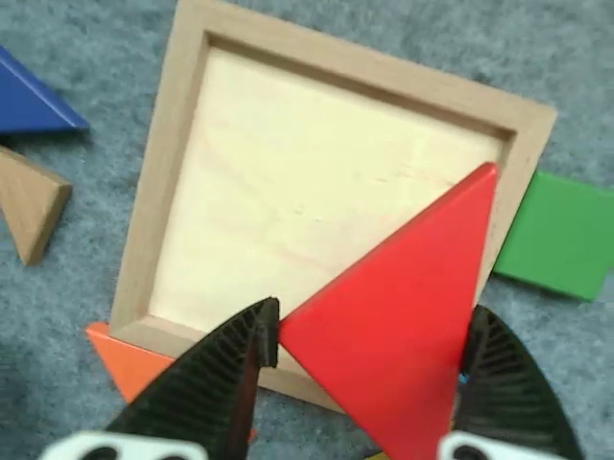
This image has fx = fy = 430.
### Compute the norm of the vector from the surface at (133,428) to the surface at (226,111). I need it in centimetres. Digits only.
10.2

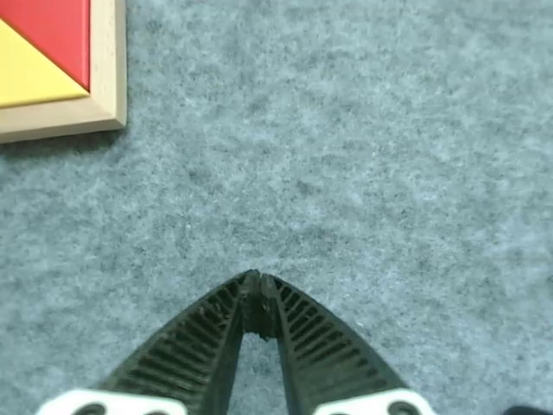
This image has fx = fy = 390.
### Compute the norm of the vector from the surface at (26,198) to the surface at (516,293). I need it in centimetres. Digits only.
17.8

